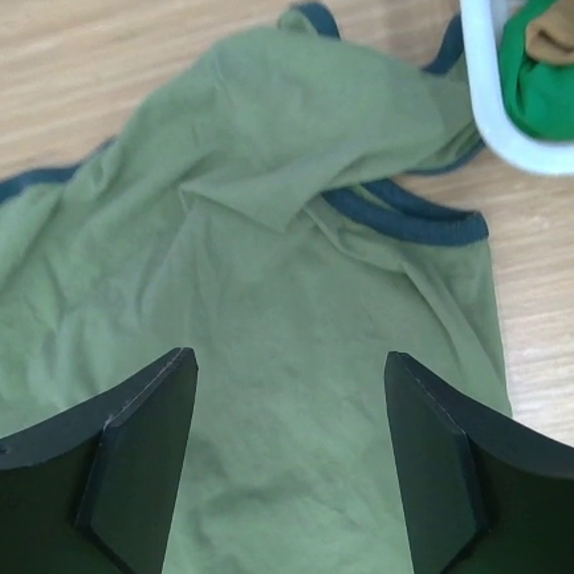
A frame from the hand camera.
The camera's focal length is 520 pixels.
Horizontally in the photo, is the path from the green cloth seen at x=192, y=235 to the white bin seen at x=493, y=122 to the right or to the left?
right

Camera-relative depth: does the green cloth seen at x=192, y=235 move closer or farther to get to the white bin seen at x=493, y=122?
closer

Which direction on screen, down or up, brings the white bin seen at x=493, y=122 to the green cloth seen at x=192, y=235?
down

